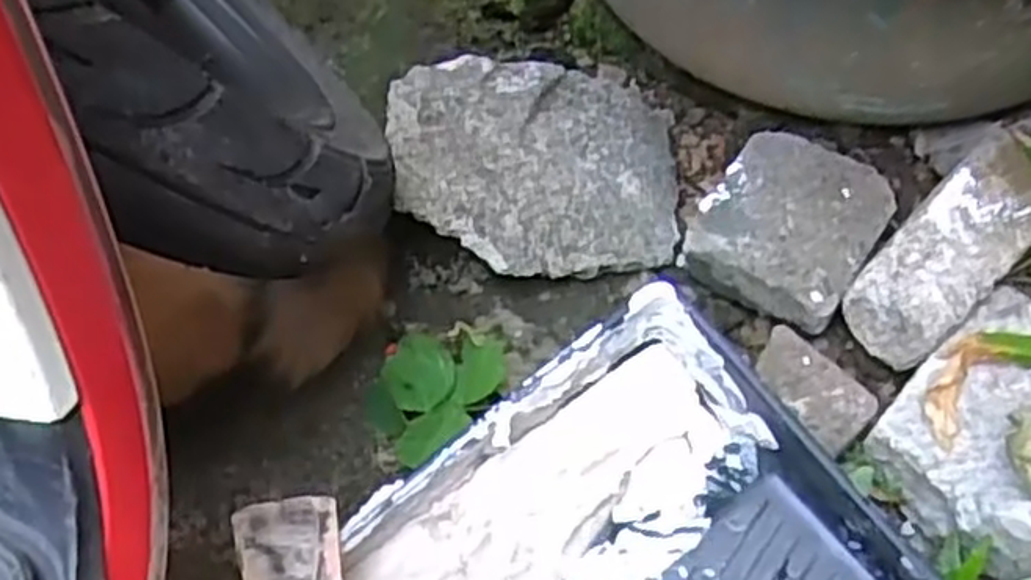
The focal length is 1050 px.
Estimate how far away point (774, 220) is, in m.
0.673
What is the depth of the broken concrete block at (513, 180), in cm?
72.0
